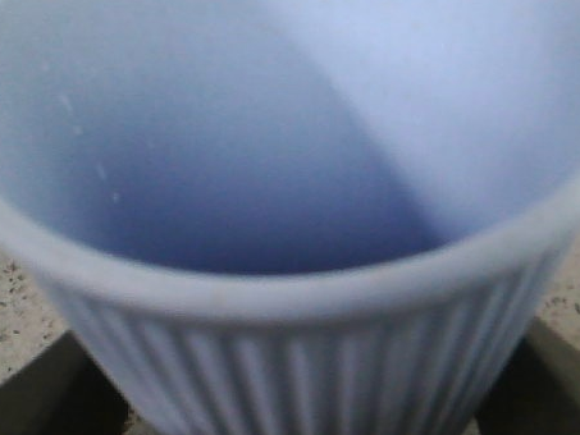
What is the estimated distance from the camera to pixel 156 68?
105mm

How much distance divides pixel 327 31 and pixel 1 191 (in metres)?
0.06

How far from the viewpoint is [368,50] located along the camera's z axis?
0.362 feet

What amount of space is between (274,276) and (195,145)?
0.136 ft

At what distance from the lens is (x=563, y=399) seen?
0.281 ft

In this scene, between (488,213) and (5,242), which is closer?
(5,242)

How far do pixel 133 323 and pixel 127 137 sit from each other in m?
0.06

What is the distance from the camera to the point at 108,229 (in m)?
0.11

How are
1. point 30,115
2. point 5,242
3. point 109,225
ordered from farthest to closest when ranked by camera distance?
point 109,225 → point 30,115 → point 5,242

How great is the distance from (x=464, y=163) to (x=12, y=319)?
0.13m

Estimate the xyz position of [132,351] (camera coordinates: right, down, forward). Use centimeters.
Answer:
(-1.6, 1.3, 6.4)

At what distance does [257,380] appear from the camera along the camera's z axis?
2.43 inches

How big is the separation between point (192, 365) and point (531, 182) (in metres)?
0.06

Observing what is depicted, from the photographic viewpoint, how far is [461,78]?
4.04 inches

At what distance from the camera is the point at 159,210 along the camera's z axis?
4.75 inches

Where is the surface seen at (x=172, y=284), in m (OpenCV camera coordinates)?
(-0.010, 0.006, 0.054)

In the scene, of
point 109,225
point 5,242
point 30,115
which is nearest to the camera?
point 5,242

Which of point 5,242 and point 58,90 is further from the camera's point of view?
point 58,90

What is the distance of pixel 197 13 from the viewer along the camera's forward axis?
10.4 cm

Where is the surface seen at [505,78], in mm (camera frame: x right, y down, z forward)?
(33, -21, 95)

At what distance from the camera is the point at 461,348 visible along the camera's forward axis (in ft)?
0.21

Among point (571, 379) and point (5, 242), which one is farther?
point (571, 379)

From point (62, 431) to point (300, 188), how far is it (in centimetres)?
6.6
